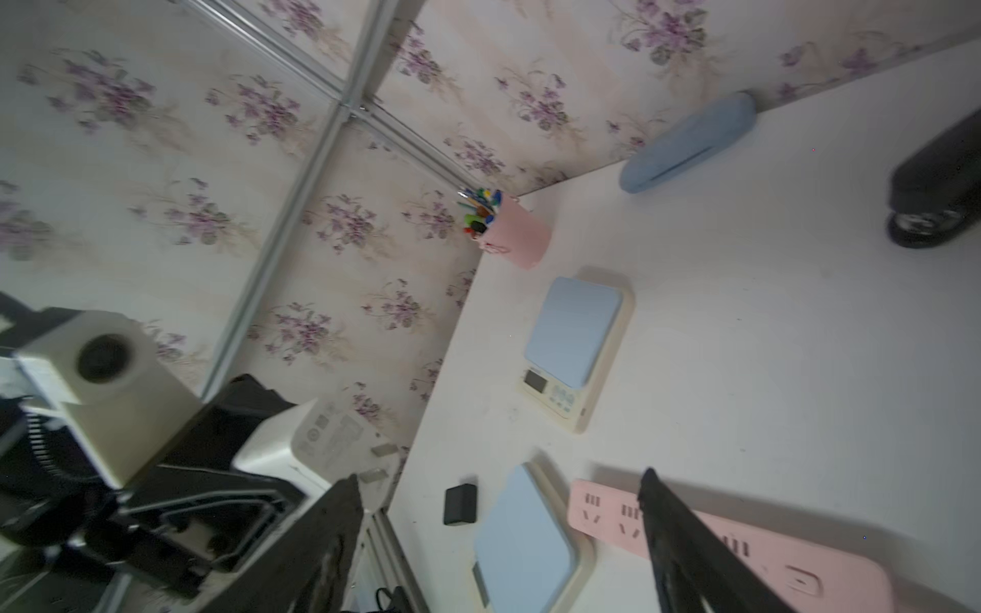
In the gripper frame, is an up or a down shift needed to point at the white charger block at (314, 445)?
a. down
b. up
a. down

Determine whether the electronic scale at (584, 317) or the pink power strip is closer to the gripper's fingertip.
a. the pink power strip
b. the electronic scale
a. the pink power strip

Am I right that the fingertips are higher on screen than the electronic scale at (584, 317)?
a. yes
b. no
b. no

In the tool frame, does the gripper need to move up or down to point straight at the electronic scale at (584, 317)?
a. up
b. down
b. down

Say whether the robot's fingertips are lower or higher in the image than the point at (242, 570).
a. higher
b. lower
a. higher

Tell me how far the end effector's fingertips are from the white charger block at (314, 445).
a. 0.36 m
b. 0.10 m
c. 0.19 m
b. 0.10 m

